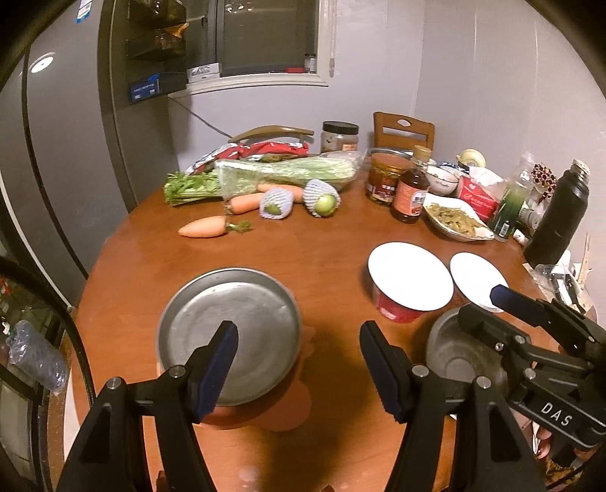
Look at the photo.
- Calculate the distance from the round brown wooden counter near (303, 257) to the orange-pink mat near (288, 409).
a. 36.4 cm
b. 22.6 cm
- b.
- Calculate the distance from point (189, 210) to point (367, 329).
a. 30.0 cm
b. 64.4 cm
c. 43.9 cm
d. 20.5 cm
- c.
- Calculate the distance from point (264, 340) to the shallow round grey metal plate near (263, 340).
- 0.2 cm
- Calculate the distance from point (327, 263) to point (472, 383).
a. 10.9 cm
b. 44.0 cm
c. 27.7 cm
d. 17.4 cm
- c.
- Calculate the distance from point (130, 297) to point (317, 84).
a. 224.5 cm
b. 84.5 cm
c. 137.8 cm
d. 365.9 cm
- c.
